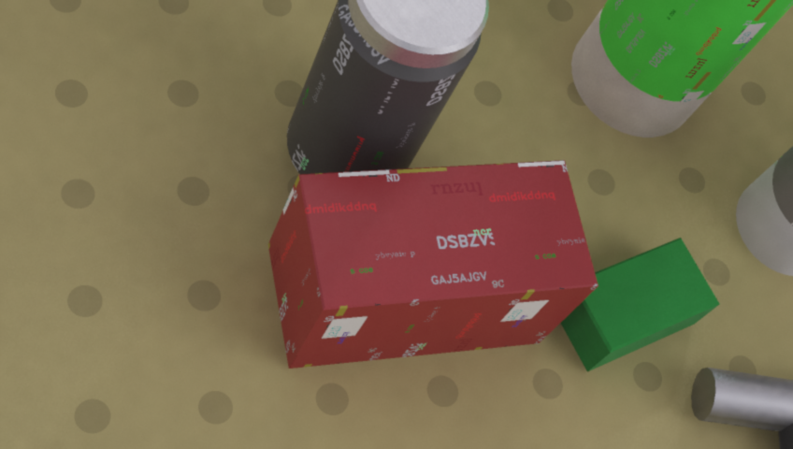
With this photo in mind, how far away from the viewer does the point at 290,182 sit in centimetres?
67.6

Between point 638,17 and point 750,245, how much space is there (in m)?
0.146

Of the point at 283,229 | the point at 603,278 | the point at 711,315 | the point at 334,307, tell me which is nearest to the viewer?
the point at 334,307

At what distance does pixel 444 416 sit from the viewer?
2.114 ft

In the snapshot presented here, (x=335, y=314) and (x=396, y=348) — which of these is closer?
(x=335, y=314)

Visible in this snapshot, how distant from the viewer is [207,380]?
62.1 centimetres

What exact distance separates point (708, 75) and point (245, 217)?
0.816 ft

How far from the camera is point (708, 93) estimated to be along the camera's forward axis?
2.351 feet

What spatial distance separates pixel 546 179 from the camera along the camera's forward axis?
24.57 inches

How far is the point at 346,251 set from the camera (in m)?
0.581

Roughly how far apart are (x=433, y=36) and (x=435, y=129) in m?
0.156

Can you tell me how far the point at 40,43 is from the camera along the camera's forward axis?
67.2cm

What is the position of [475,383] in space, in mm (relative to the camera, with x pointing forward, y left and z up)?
(656, -39, -78)

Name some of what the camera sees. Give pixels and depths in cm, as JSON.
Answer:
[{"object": "box", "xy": [426, 261], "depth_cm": 58.9}]

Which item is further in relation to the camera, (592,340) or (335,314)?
(592,340)

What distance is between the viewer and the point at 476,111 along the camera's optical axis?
2.378 feet

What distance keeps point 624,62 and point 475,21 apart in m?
0.160

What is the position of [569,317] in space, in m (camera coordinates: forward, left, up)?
(0.672, -0.087, -0.047)
